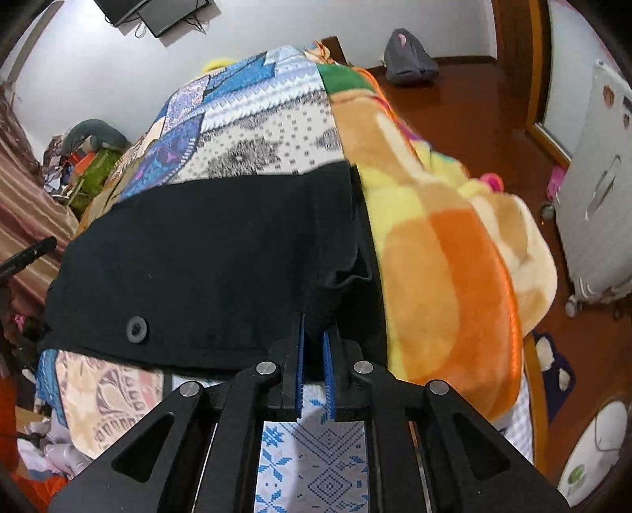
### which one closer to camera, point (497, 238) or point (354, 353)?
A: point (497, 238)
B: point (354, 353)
B: point (354, 353)

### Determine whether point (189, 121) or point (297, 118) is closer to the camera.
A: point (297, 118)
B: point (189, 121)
A: point (297, 118)

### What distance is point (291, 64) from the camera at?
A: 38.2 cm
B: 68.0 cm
A: 38.2 cm

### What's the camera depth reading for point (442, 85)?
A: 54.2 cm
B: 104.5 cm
B: 104.5 cm

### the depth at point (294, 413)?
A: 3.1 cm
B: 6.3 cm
B: 6.3 cm

